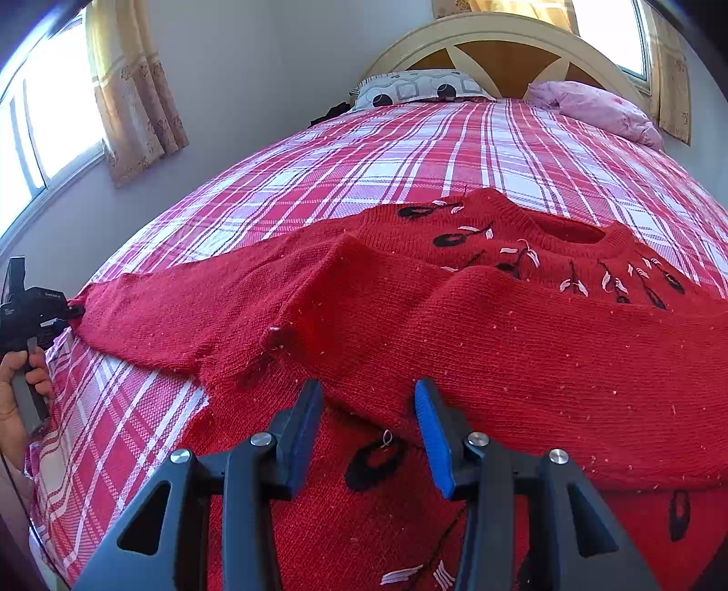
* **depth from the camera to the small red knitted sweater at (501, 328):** 128 mm
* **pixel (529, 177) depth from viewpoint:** 264 mm
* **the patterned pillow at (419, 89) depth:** 848 mm
